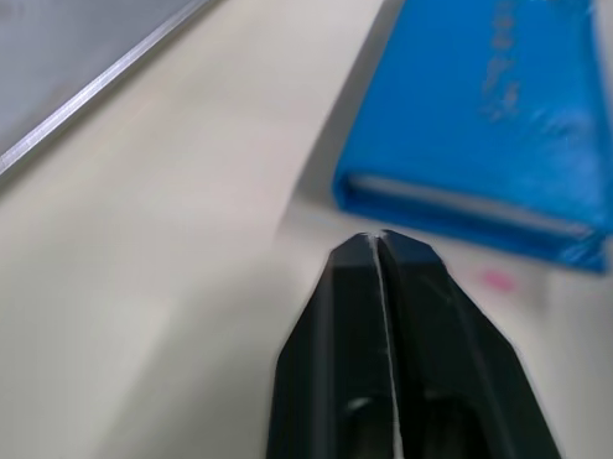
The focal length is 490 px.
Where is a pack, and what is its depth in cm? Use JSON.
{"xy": [497, 157], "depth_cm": 14.8}
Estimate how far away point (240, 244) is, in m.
0.150
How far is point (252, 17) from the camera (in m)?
0.245
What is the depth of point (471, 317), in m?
0.069
